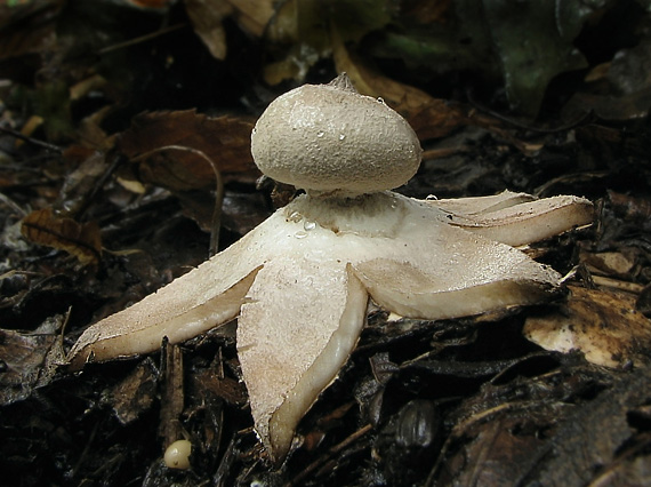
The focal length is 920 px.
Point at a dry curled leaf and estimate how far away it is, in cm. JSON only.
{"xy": [406, 97], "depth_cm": 17.6}
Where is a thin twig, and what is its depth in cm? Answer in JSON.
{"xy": [217, 190], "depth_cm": 17.1}
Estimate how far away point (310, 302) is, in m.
0.127
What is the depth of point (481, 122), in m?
0.192
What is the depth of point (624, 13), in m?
0.196
